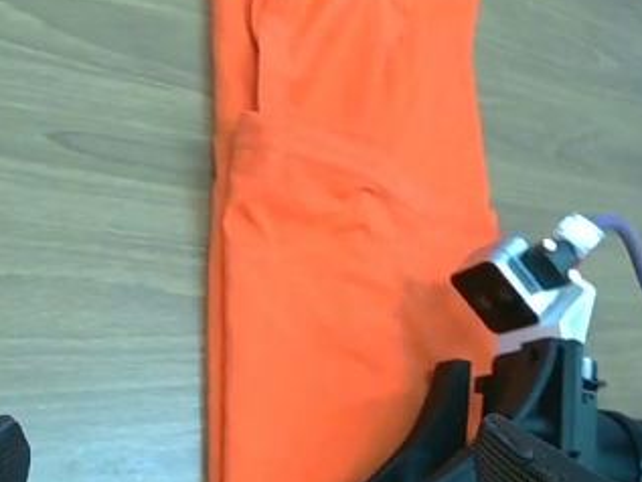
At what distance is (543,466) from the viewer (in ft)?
0.377

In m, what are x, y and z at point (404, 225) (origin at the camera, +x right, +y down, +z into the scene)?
(0.044, -0.007, 0.438)

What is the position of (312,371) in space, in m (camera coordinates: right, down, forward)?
(-0.004, 0.061, 0.367)

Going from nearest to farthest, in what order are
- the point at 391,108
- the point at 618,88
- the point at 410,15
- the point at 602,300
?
1. the point at 391,108
2. the point at 410,15
3. the point at 602,300
4. the point at 618,88

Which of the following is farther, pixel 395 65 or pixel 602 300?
pixel 602 300

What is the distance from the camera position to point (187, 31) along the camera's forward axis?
0.428 m

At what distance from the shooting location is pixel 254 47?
1.404 ft

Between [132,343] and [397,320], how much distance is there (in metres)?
0.142

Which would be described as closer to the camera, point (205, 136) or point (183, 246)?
point (183, 246)

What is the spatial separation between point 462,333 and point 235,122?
16.8 cm

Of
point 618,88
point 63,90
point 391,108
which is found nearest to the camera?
point 63,90

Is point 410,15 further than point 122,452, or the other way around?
point 410,15

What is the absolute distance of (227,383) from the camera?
334 millimetres

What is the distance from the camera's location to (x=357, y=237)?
408 mm

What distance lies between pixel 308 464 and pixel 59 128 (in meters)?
0.187

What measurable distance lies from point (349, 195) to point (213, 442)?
0.146m

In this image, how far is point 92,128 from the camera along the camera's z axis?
0.367 metres

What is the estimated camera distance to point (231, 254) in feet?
1.174

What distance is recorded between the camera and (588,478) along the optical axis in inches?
4.25

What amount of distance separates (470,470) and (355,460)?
0.223 feet

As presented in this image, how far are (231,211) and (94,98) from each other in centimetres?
8.4

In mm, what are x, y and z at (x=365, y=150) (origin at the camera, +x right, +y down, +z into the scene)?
(23, -46, 428)

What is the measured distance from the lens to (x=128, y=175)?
0.369 m
